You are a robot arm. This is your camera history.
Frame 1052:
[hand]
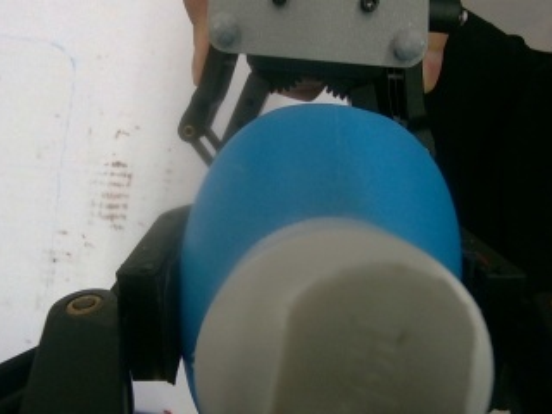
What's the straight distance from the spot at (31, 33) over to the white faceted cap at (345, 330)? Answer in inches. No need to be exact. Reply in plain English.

A straight line from the spot at (31, 33) to the white faceted cap at (345, 330) would be 19 inches long.

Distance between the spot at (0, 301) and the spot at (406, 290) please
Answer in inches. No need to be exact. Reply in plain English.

Taking depth into account, the spot at (0, 301) and the spot at (406, 290) are 19 inches apart.

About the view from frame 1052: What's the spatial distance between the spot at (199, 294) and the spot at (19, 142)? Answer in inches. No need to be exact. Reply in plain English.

The spot at (199, 294) and the spot at (19, 142) are 16 inches apart.

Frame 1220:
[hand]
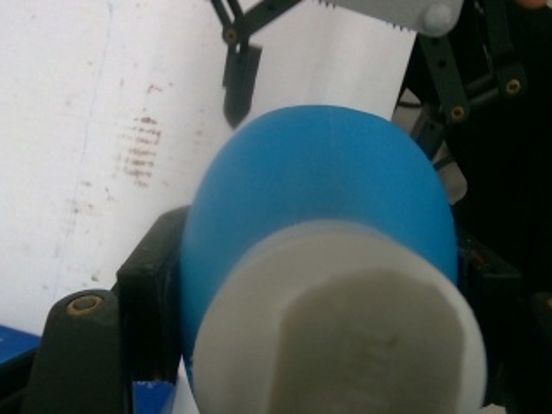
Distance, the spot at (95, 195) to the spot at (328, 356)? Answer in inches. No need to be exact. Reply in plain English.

As the crow flies, the spot at (95, 195) to the spot at (328, 356) is 16 inches.

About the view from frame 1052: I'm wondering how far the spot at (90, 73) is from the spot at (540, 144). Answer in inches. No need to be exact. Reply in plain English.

The actual distance between the spot at (540, 144) and the spot at (90, 73) is close to 19 inches.

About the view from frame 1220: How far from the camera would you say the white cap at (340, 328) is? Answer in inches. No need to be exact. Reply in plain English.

The white cap at (340, 328) appears at a camera distance of 2 inches.

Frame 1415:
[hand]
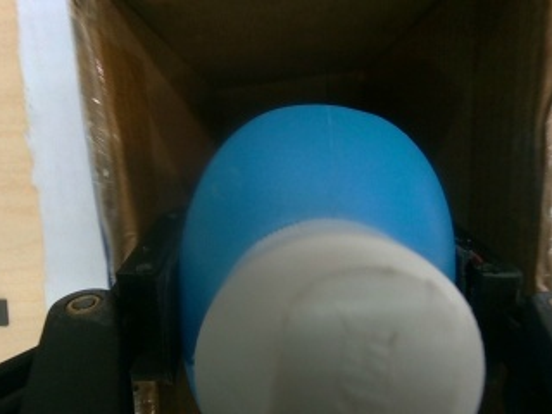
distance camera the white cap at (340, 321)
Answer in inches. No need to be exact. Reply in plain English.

Relative to the camera, the white cap at (340, 321) sits at a depth of 2 inches.

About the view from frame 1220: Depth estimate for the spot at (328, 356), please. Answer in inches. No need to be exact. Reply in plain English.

The camera sees the spot at (328, 356) at a depth of 2 inches.

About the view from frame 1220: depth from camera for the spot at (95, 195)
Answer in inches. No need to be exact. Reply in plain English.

Seen from the camera, the spot at (95, 195) lies at a depth of 15 inches.

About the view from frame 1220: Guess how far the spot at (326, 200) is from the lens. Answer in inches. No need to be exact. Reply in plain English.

The spot at (326, 200) has a depth from the camera of 3 inches.

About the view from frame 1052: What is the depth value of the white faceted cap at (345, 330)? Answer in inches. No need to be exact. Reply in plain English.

From where the picture was taken, the white faceted cap at (345, 330) is about 2 inches away.

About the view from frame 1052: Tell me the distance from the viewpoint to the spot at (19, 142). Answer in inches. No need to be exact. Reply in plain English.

The spot at (19, 142) appears at a camera distance of 15 inches.

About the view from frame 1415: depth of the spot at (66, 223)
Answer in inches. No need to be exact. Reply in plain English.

The spot at (66, 223) sits 10 inches from the camera.

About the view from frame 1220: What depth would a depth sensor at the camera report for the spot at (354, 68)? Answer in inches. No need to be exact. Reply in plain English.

The spot at (354, 68) has a depth from the camera of 15 inches.

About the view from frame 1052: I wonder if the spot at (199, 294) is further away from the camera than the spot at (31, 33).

no

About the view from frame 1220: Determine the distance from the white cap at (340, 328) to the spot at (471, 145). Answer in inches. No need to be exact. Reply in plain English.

Measured in 3D, the distance from the white cap at (340, 328) to the spot at (471, 145) is 19 inches.

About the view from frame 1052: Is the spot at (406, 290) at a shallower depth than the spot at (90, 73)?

yes

